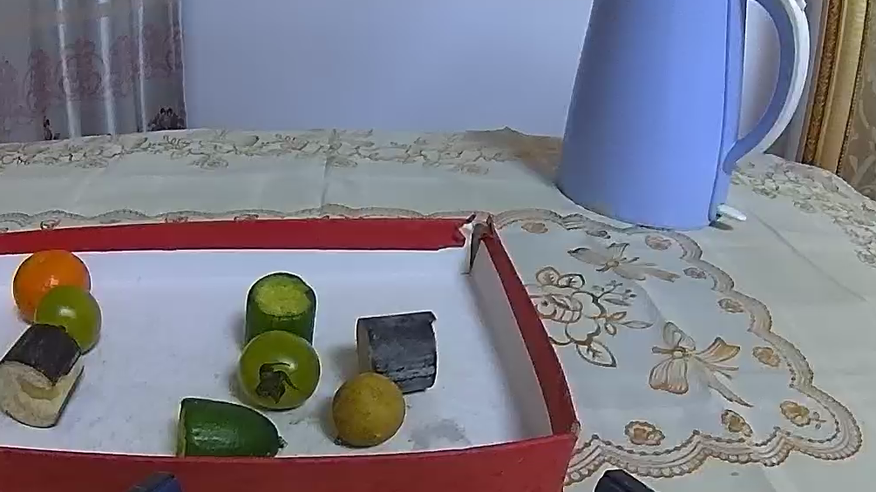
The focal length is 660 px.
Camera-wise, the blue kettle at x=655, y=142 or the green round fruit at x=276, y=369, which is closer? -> the green round fruit
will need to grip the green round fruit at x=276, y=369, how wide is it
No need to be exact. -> 3 centimeters
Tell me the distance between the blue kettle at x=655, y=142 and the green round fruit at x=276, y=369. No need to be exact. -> 37 centimeters
